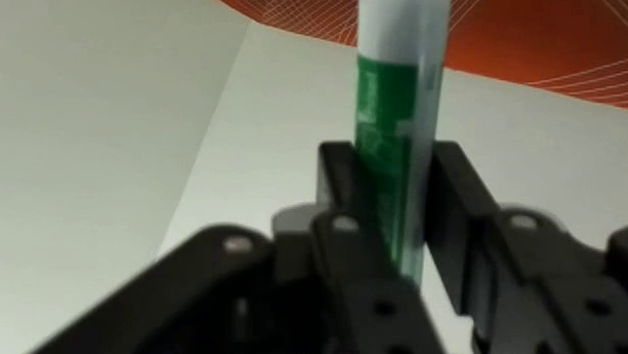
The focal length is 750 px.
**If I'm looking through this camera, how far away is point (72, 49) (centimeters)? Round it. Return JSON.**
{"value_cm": 127}

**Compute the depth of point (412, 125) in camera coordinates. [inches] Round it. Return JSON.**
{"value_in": 6}

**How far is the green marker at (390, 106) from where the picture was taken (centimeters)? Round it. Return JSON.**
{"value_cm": 15}

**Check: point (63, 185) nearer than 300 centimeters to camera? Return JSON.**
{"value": true}

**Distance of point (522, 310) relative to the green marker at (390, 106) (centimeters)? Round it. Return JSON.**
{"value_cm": 5}

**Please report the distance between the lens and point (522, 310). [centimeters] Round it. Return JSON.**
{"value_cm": 11}

